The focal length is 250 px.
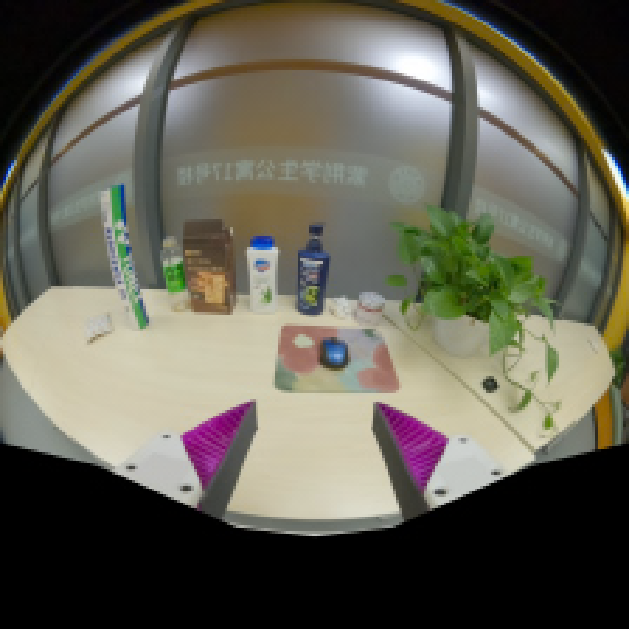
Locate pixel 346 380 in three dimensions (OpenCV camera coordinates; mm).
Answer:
(65, 137, 488)

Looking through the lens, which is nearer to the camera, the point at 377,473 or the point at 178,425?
the point at 377,473

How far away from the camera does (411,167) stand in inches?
23.86

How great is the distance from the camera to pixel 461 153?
499mm

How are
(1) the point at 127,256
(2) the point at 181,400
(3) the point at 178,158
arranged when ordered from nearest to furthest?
(2) the point at 181,400 → (1) the point at 127,256 → (3) the point at 178,158

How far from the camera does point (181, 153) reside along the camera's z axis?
55.4 cm

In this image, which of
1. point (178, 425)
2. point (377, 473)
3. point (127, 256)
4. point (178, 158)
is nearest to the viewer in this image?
point (377, 473)

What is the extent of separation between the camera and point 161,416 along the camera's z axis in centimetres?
36.1

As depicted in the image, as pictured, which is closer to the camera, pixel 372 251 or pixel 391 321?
pixel 391 321

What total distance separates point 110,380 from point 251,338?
1.229ft

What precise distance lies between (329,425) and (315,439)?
0.038 metres

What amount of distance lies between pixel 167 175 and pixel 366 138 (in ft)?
2.072

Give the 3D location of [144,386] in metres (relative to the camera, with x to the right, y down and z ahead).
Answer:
(-0.361, 0.153, 0.410)

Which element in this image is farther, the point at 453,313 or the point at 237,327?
the point at 237,327

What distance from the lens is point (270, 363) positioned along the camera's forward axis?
514 millimetres

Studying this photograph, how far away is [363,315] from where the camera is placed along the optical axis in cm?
63.2

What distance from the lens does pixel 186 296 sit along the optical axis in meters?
0.625

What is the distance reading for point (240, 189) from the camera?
0.650 m

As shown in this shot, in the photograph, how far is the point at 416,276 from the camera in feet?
2.717

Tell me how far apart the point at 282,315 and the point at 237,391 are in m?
0.269

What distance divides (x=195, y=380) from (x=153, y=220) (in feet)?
1.837

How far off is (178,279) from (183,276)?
1.9 centimetres

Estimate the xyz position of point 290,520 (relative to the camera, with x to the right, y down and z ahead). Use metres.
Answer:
(-0.035, 0.301, 0.257)
